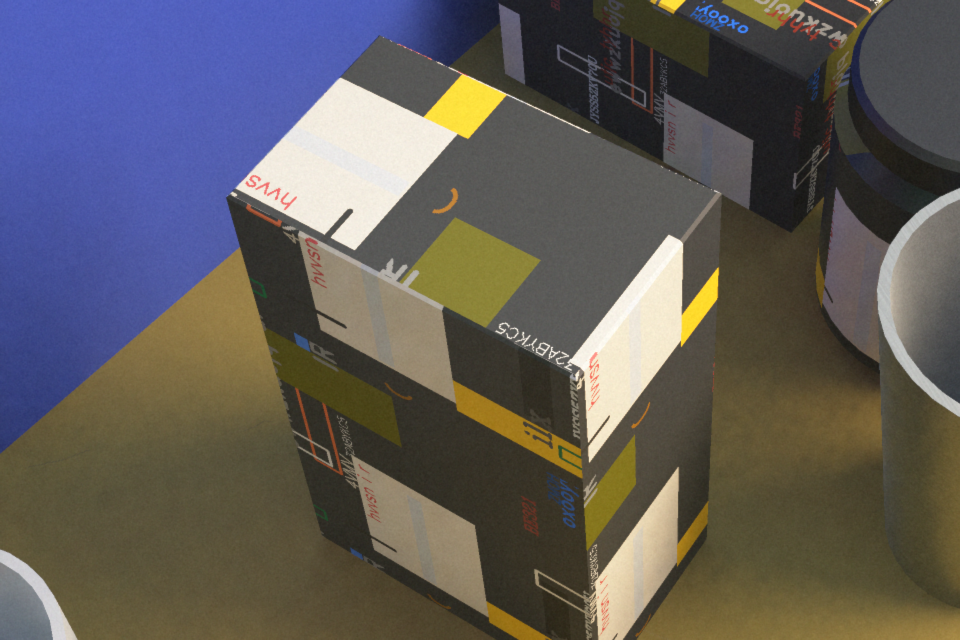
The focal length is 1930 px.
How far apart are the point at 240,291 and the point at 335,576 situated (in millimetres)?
110

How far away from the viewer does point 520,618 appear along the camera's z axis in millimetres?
516

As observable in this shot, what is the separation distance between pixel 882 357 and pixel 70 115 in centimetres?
22.8

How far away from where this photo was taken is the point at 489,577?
1.666ft

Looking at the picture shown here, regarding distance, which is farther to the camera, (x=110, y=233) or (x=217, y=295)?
(x=217, y=295)

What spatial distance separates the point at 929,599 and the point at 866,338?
7.9cm

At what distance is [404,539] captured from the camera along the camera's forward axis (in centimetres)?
52.5

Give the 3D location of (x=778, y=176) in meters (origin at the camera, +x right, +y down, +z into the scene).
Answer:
(0.092, -0.044, 0.597)

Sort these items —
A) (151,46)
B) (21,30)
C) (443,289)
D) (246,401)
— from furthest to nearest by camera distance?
(246,401), (151,46), (21,30), (443,289)

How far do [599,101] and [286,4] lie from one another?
4.52 inches

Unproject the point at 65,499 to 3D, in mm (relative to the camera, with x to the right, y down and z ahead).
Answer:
(-124, 54, 577)

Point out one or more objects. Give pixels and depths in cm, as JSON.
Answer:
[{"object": "box", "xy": [489, 346], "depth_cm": 41.2}]

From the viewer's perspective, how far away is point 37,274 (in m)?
0.556

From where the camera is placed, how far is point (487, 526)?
1.587ft

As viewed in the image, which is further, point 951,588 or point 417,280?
point 951,588

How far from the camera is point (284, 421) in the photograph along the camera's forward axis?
587mm

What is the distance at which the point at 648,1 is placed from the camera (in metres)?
0.580

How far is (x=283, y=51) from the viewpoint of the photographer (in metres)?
0.590
